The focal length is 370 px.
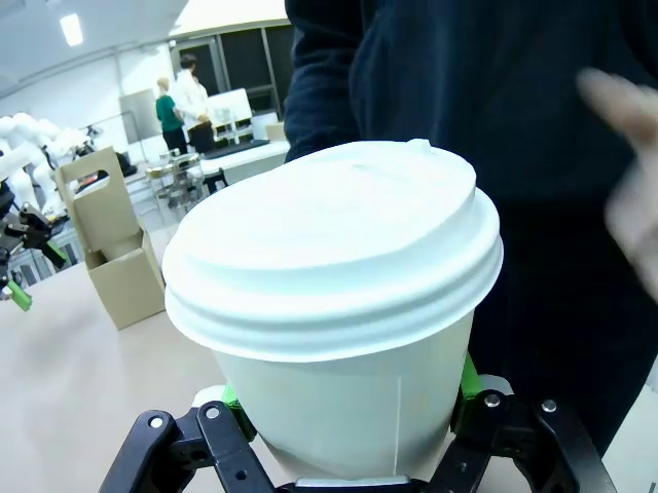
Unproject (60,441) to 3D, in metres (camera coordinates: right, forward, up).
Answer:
(-0.258, 0.260, -0.179)

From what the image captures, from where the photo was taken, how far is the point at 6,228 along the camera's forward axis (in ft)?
1.122

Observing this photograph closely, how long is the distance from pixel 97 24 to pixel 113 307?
16.057ft

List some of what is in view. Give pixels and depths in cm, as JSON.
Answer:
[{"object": "carrier", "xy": [124, 289], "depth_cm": 42.6}]

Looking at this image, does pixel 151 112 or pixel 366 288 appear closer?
pixel 366 288

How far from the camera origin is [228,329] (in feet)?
0.225

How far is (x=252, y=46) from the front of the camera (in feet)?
18.956

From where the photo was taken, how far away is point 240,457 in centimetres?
7.9

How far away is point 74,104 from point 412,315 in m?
6.587

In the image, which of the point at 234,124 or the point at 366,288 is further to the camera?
the point at 234,124

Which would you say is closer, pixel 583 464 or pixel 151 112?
pixel 583 464

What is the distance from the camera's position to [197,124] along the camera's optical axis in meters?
3.873

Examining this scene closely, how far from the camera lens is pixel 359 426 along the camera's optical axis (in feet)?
0.268

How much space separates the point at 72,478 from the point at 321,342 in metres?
0.320

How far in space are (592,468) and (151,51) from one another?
22.288 feet

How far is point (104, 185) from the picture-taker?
448 millimetres

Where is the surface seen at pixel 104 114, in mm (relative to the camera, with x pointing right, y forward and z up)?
(-3623, 4993, 2266)

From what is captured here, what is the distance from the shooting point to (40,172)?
2.081 meters
